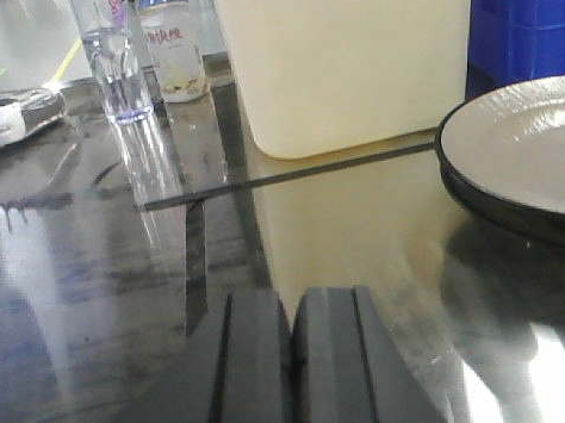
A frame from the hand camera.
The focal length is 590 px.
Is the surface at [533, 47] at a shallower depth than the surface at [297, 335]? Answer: no
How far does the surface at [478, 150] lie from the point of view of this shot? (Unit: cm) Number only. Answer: 43.5
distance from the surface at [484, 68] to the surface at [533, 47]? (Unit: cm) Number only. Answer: 11.0
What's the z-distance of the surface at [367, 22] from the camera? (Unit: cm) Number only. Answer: 51.5
